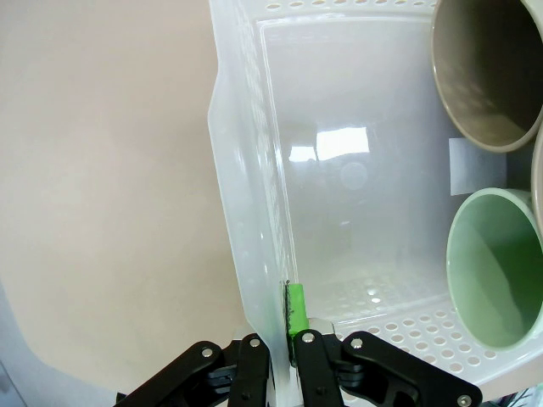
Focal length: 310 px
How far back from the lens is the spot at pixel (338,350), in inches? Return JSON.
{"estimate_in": 3.8}
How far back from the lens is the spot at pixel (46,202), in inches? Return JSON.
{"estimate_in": 10.1}
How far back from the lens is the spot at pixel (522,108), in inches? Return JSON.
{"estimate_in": 6.3}
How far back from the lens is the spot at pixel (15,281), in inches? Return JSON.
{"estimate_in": 11.9}
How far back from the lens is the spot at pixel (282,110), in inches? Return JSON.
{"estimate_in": 7.9}
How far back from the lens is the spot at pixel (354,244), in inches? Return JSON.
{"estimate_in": 8.6}
